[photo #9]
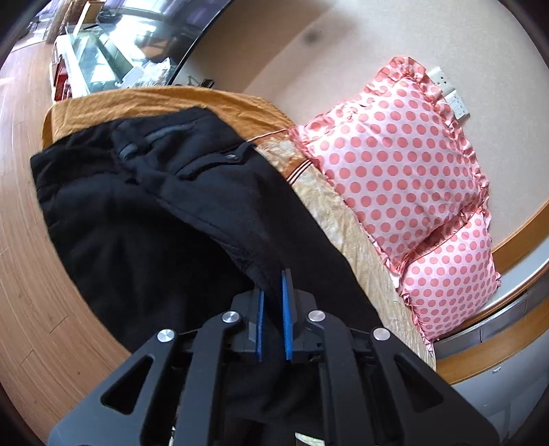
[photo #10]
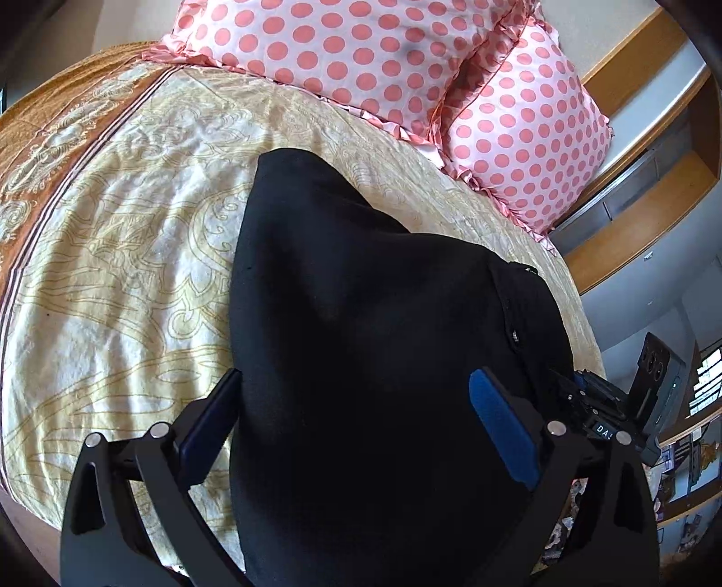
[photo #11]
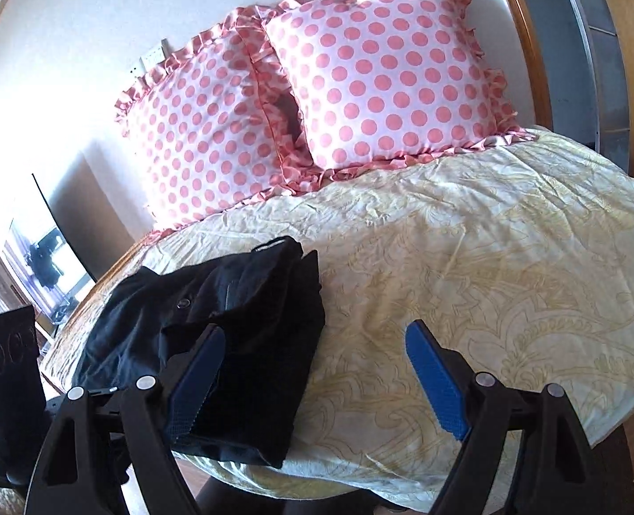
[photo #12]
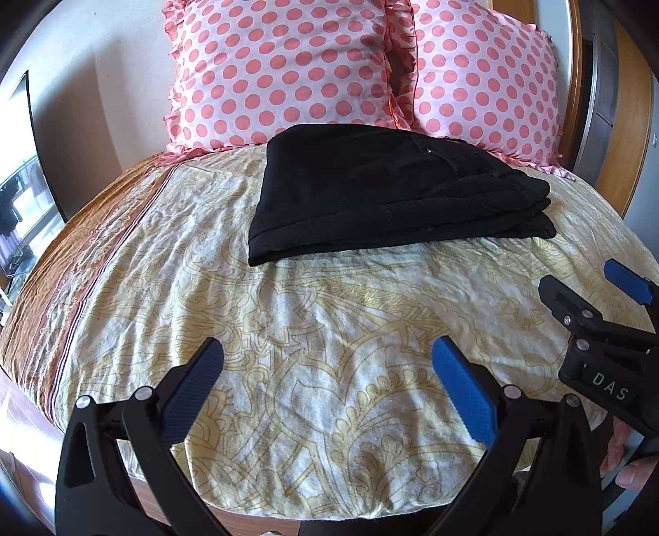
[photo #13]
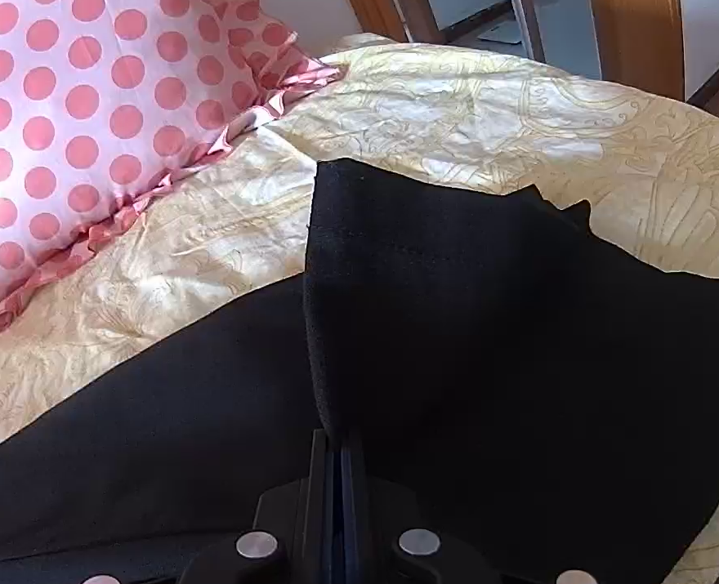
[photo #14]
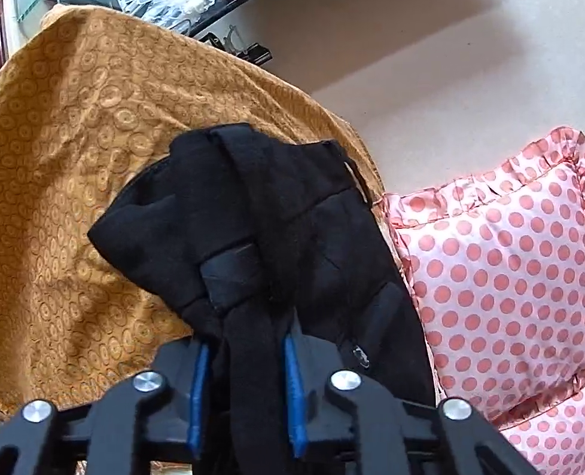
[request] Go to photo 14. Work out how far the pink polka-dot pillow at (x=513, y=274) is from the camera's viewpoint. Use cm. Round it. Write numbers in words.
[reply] Fifty-five centimetres
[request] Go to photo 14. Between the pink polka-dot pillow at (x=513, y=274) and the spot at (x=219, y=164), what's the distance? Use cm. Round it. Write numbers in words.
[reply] Sixty centimetres
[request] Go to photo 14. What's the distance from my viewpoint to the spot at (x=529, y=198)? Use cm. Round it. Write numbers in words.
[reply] Fifty-five centimetres
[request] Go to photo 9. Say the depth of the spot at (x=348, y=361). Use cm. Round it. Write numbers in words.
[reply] Five centimetres
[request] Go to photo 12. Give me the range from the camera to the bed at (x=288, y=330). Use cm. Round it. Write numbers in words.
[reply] Fifteen centimetres
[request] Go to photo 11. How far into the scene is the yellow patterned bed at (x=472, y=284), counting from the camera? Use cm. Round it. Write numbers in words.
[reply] Twenty centimetres
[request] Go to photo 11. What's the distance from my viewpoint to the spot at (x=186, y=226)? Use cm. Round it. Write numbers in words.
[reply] Sixty-five centimetres
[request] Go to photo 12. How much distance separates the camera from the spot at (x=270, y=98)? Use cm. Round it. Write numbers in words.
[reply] Thirty-six centimetres
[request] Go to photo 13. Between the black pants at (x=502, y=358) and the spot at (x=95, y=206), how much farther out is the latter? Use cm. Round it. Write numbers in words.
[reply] Twenty-four centimetres
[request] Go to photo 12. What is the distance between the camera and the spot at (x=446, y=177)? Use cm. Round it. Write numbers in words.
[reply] Twenty-two centimetres
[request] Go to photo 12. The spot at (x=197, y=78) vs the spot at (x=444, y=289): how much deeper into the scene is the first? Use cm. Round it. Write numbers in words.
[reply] Seventeen centimetres
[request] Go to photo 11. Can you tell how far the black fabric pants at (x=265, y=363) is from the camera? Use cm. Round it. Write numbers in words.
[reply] Seventeen centimetres
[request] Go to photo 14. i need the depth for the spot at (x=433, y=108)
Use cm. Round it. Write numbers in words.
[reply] Sixty-five centimetres
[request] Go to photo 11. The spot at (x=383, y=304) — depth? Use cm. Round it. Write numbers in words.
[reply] Twenty-two centimetres
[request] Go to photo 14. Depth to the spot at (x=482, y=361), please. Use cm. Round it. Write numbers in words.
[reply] Fifty-six centimetres
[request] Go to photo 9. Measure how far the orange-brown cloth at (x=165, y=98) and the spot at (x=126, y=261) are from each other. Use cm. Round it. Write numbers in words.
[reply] Twenty-six centimetres
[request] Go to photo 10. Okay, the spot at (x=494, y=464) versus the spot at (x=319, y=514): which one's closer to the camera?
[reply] The spot at (x=319, y=514)
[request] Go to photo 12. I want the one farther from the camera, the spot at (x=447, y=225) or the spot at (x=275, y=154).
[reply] The spot at (x=275, y=154)
